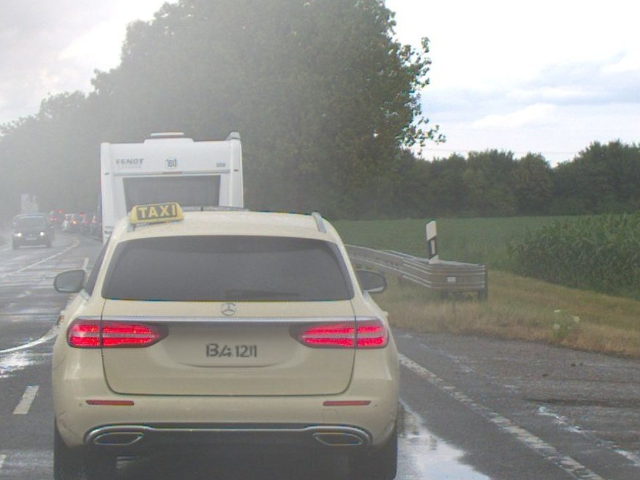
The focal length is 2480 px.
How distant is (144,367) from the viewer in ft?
40.3

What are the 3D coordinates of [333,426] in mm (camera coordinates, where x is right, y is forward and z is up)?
(62, 12243, -911)

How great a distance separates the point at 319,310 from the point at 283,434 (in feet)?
2.11

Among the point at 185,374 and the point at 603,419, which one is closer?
the point at 185,374

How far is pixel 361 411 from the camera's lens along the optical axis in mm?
12241

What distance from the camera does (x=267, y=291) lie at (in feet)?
40.3

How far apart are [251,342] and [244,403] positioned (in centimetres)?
30

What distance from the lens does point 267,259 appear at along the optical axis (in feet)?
40.4

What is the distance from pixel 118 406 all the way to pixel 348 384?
3.77ft

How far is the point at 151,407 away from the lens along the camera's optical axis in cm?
1219

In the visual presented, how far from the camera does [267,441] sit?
480 inches

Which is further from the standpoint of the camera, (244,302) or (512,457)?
(512,457)

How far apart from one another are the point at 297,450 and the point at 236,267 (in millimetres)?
965

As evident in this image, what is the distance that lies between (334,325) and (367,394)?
14.7 inches

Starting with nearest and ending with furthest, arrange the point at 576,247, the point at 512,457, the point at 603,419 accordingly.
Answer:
the point at 512,457 < the point at 603,419 < the point at 576,247

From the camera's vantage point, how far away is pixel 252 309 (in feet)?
40.4

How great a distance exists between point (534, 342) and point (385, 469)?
1503cm

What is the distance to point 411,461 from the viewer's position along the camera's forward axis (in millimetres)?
12515

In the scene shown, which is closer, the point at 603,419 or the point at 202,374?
the point at 202,374

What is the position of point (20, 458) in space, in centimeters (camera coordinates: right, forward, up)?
(-180, 1486, -131)

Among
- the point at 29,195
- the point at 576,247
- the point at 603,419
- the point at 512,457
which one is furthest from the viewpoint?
the point at 576,247

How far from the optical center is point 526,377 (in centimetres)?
2154

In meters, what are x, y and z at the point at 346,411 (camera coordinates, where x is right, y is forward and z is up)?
(0.12, 12.02, -0.82)
